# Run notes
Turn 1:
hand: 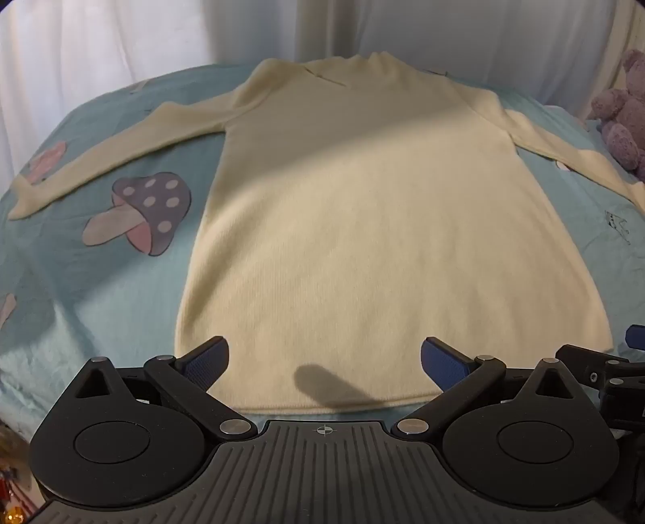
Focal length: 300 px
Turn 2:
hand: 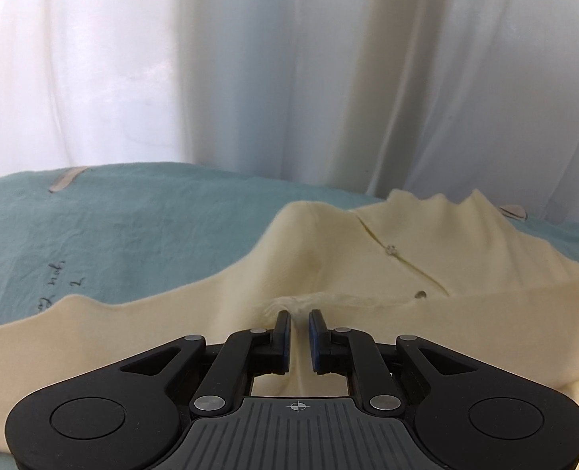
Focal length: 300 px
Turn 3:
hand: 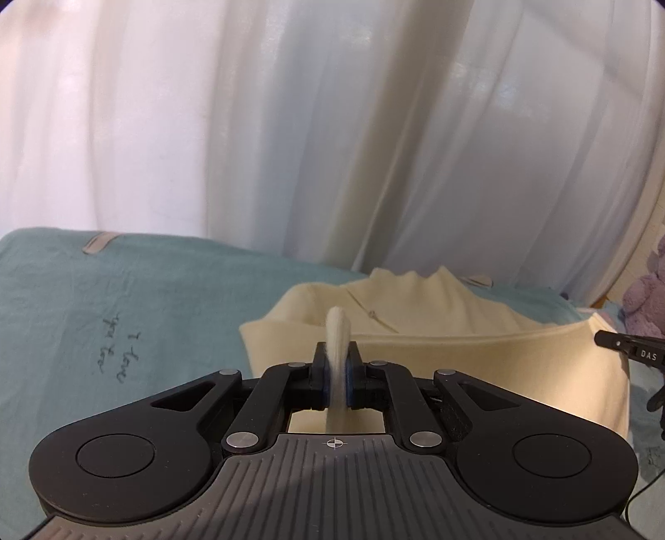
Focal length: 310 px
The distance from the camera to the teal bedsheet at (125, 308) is 28.4 cm.
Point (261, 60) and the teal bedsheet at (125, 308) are 34.2 cm apart.
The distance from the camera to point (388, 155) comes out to 40.0 cm.
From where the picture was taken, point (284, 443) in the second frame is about 4.7 cm away.
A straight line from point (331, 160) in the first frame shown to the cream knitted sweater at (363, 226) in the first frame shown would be 9.4 cm long.
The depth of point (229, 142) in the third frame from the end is 32.8 cm.
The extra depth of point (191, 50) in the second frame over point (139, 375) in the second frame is 22.5 cm.
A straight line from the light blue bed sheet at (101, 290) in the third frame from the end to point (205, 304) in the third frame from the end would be 11.3 cm long.
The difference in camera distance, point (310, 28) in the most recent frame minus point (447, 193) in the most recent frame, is -19.3 cm.
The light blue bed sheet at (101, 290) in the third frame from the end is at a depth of 21.9 cm.
